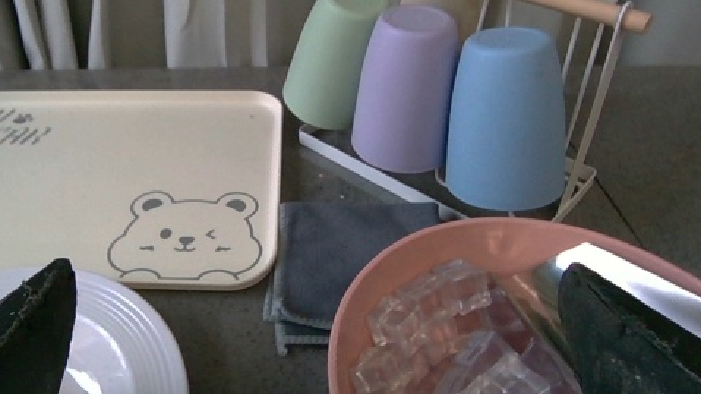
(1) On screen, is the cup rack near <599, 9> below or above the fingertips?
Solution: above
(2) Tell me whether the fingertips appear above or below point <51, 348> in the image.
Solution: above
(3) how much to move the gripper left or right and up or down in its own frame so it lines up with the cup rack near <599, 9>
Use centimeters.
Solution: right 20.1cm, down 3.9cm
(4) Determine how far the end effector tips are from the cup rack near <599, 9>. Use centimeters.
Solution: 35.3cm
